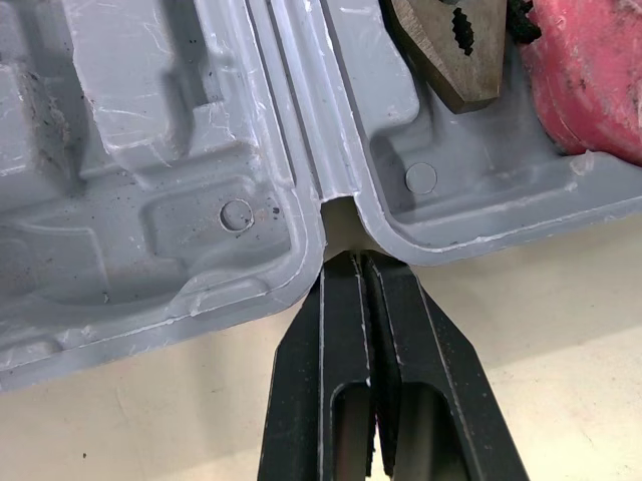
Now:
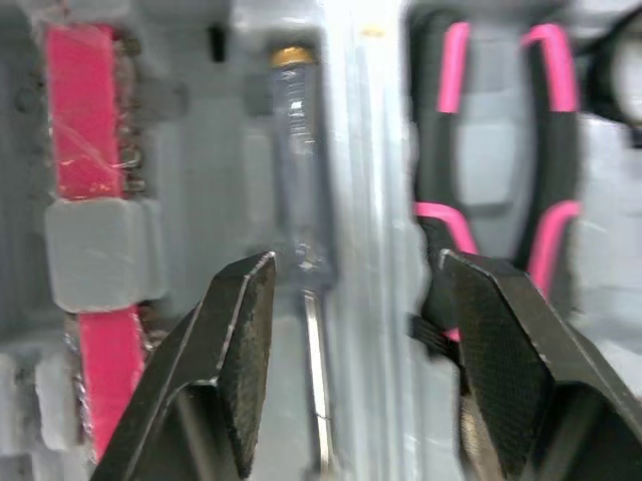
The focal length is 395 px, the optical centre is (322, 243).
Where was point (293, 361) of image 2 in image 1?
out of view
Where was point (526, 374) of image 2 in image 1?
on the gripper
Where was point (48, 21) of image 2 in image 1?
out of view
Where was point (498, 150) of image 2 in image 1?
out of view
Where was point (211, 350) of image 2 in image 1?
on the gripper
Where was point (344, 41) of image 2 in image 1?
out of view
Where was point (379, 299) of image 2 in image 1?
out of view
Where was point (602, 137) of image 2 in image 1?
out of view
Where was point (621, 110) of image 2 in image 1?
out of view
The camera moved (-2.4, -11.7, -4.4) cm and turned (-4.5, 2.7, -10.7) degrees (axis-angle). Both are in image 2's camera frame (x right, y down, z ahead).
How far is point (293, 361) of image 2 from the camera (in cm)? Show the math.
In image 1: out of view, so can't triangulate
Depth by eye ≈ 12.3 cm
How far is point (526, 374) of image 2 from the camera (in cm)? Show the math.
In image 1: it moves with the camera, so can't triangulate
Depth by eye ≈ 6.4 cm
